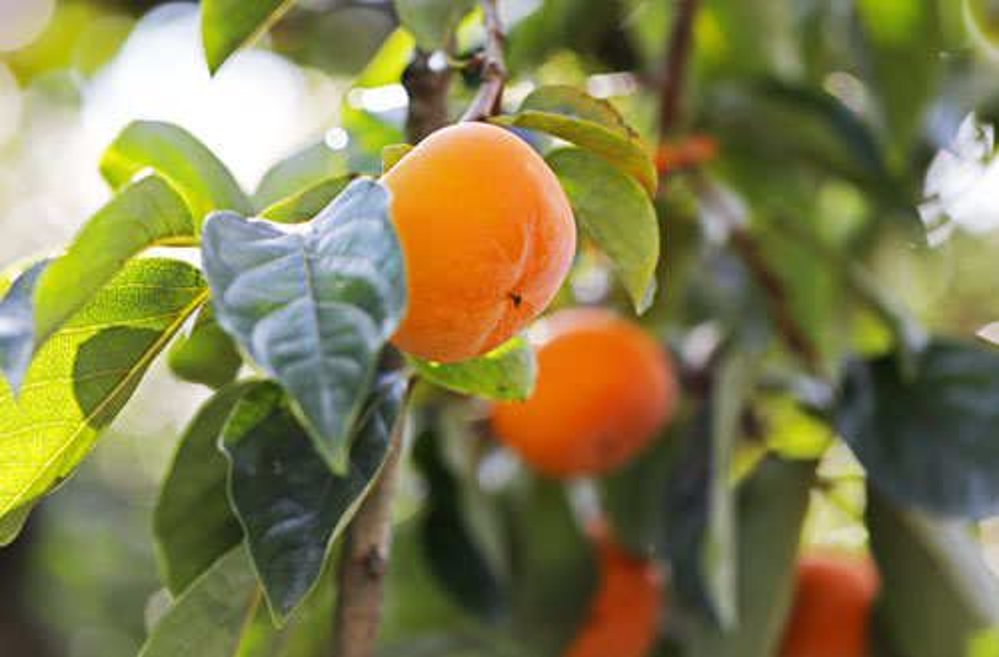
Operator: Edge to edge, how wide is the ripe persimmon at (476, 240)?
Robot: 6.5 cm
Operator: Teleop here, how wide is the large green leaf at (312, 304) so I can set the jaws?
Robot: 6.1 cm
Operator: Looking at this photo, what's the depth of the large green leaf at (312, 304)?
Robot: 41.6 cm
